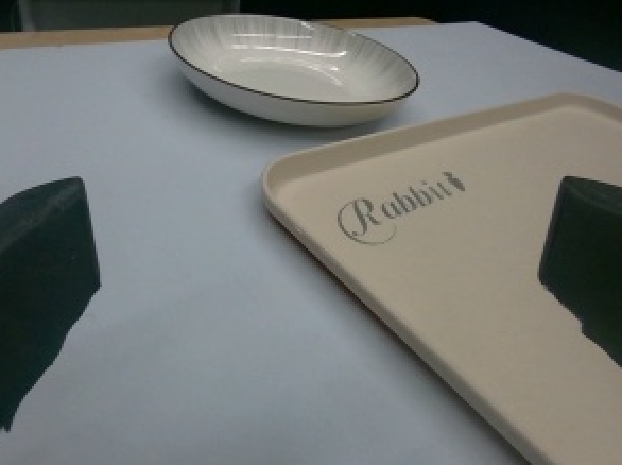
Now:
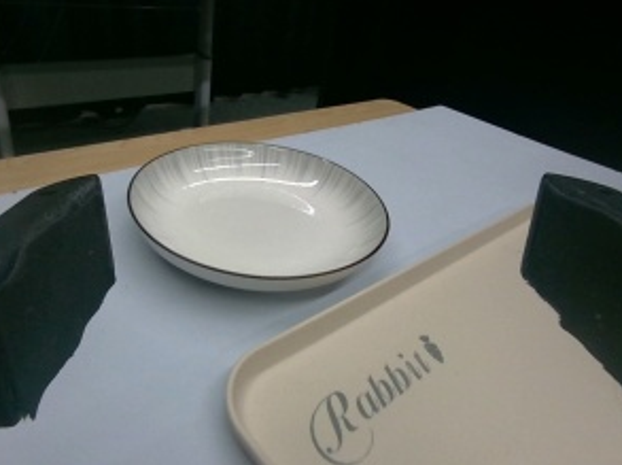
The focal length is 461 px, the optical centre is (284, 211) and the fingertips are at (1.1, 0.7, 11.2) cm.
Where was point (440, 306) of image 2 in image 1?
[465, 155]
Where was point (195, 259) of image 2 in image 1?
[233, 83]
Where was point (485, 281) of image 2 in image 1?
[510, 144]
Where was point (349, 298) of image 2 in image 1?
[378, 132]
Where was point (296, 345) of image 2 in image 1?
[326, 162]
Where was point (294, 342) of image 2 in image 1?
[324, 159]
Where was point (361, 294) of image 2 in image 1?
[391, 131]
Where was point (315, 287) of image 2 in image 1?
[343, 125]
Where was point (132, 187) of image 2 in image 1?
[172, 34]
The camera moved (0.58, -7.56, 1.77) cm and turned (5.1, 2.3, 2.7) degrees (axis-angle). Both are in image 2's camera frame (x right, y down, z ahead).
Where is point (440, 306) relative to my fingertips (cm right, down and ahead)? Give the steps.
Same point in image 1: (465, 155)
Lens distortion: small
With the camera's turn undone = (465, 155) rotated by (-5.1, -2.3, -2.7) degrees = (441, 189)
Parallax in y = 189 − 306 = -117 px
Pixels from centre = 189 − 211 = -22 px
Depth = (focal length × move down − pixels from centre × move ahead) ÷ parallax = (461 × (-7.56) − (-22) × 1.77) ÷ (-117) = (-3485.16 − (-38.94)) ÷ (-117) = -3446.22 ÷ (-117) = 29.5 cm
Right of the camera = (x − centre x) × depth ÷ focal length = (440 − 284) × 29.5 ÷ 461 = 10.0 cm
Down from the camera = (y − centre y) × depth ÷ focal length = (306 − 211) × 29.5 ÷ 461 = 6.1 cm
From the fingertips = (right, down, depth) − fingertips = (10.0, 6.1, 29.5) − (1.1, 0.7, 11.2) = (8.9, 5.4, 18.3) cm
If I closed now, would that point be between the fingertips? no
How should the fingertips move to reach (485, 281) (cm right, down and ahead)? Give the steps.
Same point in image 1: (510, 144)
Lens distortion: small
With the camera's turn undone = (510, 144) rotated by (-5.1, -2.3, -2.7) degrees = (483, 176)
Parallax in y = 176 − 281 = -105 px
Pixels from centre = 176 − 211 = -35 px
Depth = (focal length × move down − pixels from centre × move ahead) ÷ parallax = (461 × (-7.56) − (-35) × 1.77) ÷ (-105) = (-3485.16 − (-61.95)) ÷ (-105) = -3423.21 ÷ (-105) = 32.6 cm
Right of the camera = (x − centre x) × depth ÷ focal length = (485 − 284) × 32.6 ÷ 461 = 14.2 cm
Down from the camera = (y − centre y) × depth ÷ focal length = (281 − 211) × 32.6 ÷ 461 = 5.0 cm
From the fingertips = (right, down, depth) − fingertips = (14.2, 5.0, 32.6) − (1.1, 0.7, 11.2) = (13.1, 4.3, 21.4) cm
If I closed now, would that point be between the fingertips? no
